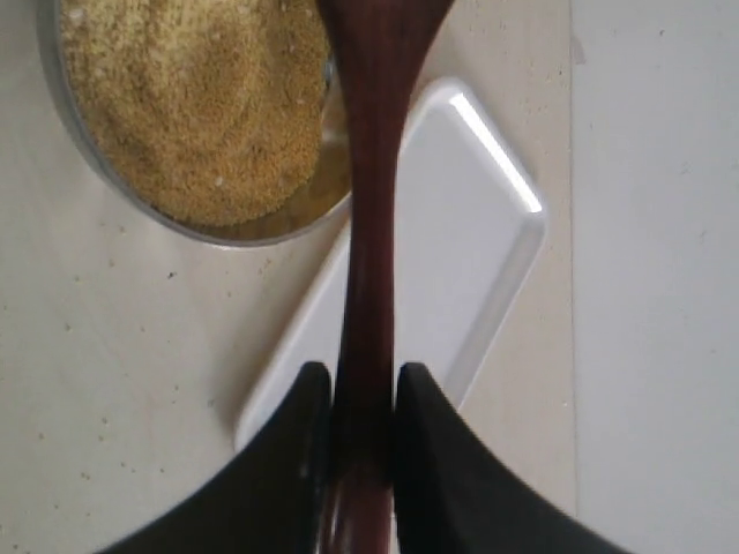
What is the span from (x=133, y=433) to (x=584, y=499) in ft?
1.888

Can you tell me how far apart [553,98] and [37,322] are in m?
0.375

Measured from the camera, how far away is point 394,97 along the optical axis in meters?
0.108

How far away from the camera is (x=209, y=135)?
0.214m

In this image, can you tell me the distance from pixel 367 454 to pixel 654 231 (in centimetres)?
42.6

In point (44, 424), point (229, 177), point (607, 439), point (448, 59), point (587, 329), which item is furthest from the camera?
point (607, 439)

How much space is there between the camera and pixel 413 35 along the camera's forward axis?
110 mm

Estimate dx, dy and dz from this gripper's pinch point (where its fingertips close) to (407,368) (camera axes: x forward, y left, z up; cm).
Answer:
(-0.8, -0.8, 0.9)

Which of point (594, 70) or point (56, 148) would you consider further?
point (594, 70)

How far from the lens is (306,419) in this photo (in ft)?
0.297

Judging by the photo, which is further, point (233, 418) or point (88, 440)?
point (233, 418)

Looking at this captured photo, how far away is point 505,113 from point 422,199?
3.80 inches

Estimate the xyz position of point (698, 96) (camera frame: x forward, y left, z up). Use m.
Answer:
(0.388, -0.224, 0.106)

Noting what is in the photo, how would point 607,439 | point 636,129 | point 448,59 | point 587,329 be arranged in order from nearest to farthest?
point 448,59 → point 636,129 → point 587,329 → point 607,439

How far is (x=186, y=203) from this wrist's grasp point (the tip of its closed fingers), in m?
0.119

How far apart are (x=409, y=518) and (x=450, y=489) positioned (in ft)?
0.074

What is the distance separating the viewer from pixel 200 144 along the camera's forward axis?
21.1 cm

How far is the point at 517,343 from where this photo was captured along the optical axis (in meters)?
0.497

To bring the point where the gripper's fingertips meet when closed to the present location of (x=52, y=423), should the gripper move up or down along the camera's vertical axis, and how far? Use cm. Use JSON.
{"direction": "down", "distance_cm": 4.2}

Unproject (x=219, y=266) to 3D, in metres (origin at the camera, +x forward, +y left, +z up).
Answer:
(0.283, 0.073, -0.007)

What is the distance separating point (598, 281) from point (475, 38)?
26.4cm

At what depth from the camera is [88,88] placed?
0.177 meters

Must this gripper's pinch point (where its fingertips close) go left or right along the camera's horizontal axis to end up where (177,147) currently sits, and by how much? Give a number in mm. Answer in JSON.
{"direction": "left", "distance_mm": 67}

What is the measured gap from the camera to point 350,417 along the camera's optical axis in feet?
0.330

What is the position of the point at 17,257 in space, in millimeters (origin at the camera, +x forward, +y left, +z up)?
(223, 136, -2)

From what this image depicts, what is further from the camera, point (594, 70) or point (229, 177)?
point (594, 70)

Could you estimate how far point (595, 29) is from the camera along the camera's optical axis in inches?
16.62
